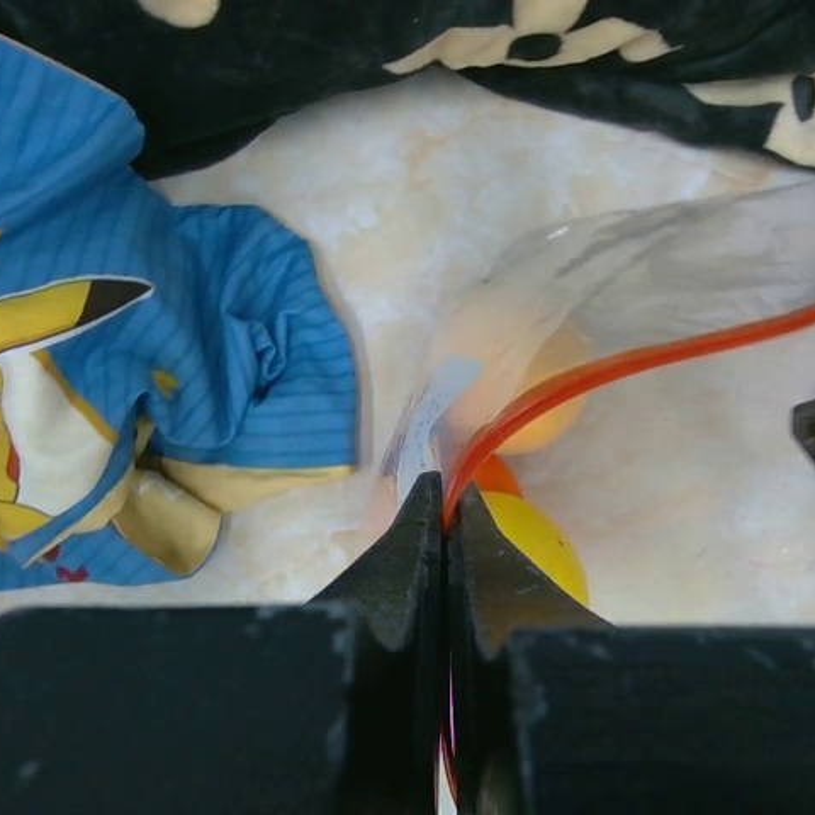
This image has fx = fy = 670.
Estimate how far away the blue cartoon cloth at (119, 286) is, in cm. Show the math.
True span ~ 26.3 cm
Endpoints: (108, 93), (138, 582)
Span in the image = sqrt((138 - 108)**2 + (582 - 93)**2) = 490 px
Depth = focal length * true span / span in the image = 670 * 26.3 / 490 = 36.0 cm
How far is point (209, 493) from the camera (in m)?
0.39
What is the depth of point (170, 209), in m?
0.43
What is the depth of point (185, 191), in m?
0.43
